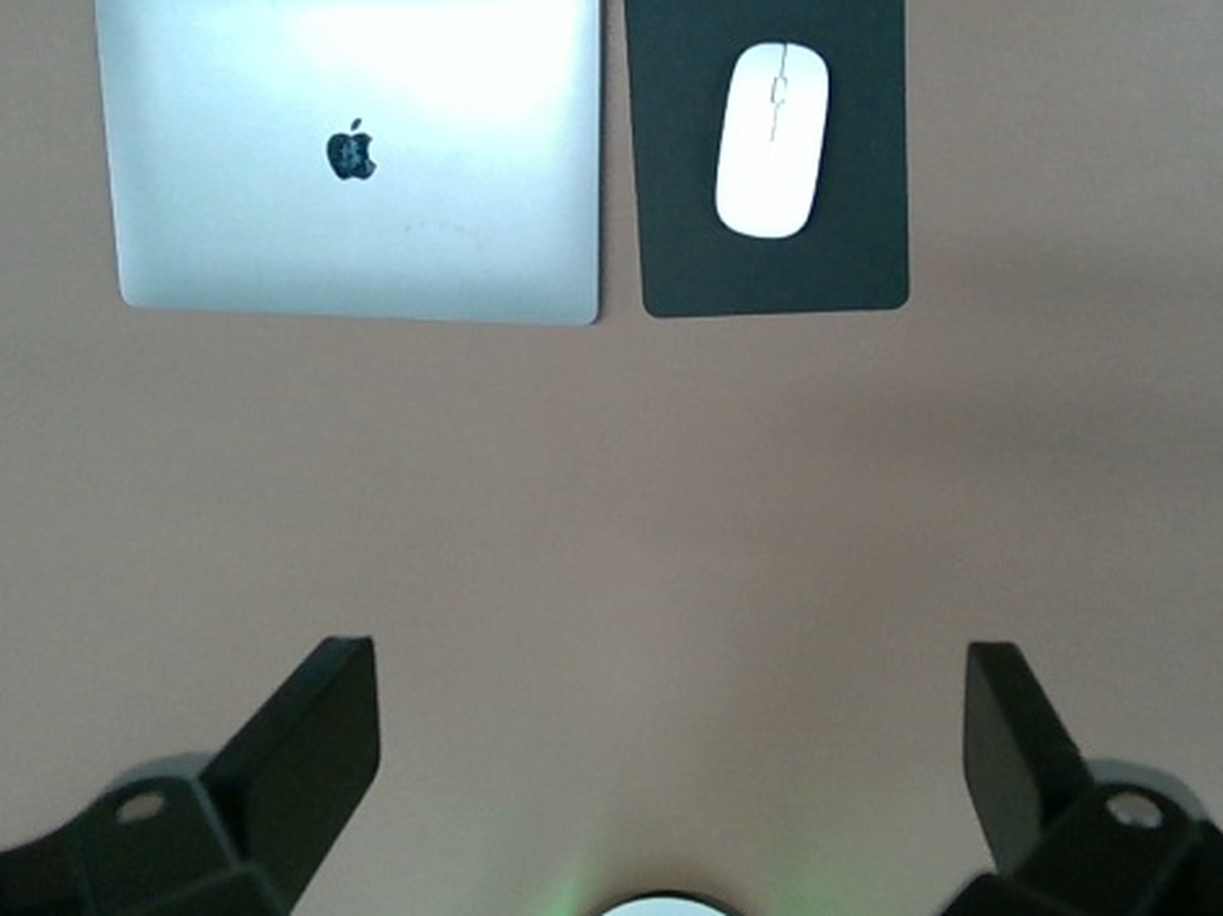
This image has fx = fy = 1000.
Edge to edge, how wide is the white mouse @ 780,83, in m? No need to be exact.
Probably around 0.06 meters.

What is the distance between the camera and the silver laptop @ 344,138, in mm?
The depth is 601 millimeters.

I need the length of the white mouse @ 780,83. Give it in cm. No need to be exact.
It's about 11 centimeters long.

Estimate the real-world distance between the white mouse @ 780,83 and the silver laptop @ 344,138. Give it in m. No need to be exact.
Estimated: 0.26 meters.

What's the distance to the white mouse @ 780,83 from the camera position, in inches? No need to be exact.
About 23 inches.

